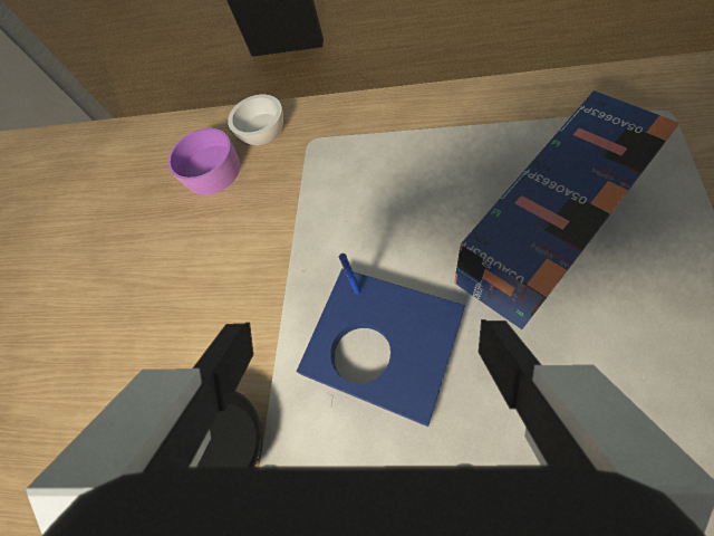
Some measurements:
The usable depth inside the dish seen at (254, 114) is 15 mm.
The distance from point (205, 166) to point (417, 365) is 256 mm.
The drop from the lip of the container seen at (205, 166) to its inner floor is 18 mm.
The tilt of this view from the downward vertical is 27°.
